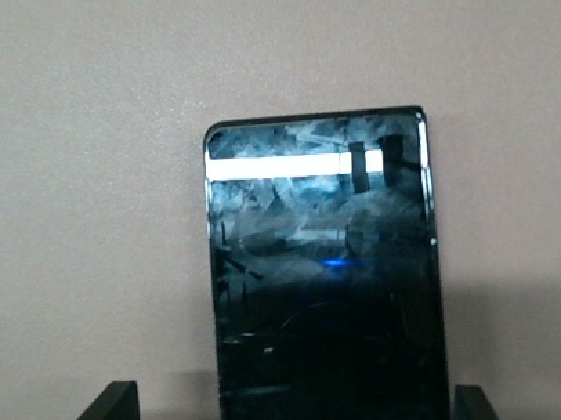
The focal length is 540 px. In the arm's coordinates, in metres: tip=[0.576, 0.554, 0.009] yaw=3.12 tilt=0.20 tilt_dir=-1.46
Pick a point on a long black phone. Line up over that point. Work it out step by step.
Long black phone: at (325, 326)
Spot straight below the gripper: (302, 393)
Error right in the picture ≈ 0.008 m
Error up in the picture ≈ 0.020 m
Picture right, in the arm's axes = (cos(yaw), sin(yaw)) = (cos(3.12), sin(3.12)) = (-1.000, 0.022)
Picture up, in the arm's axes = (-sin(yaw), cos(yaw)) = (-0.022, -1.000)
Move = error right · picture right + error up · picture up = 0.008 · (-1.000, 0.022) + 0.020 · (-0.022, -1.000) = (-0.008, -0.020) m
Target = tip + move = (0.576, 0.554) + (-0.008, -0.020) = (0.568, 0.534) m
Length of the move = √((-0.008)² + (-0.020)²) = 0.022 m
Lined up before the move (within 0.02 m)? 0.022 ≥ 0.02, so no
